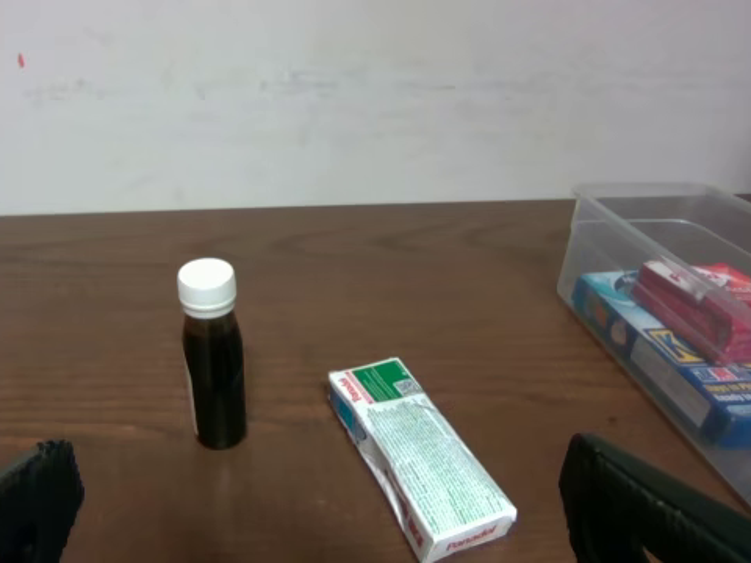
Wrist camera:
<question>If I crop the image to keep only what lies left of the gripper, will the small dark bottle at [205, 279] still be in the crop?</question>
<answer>Yes</answer>
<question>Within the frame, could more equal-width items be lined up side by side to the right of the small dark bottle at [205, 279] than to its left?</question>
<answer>Yes</answer>
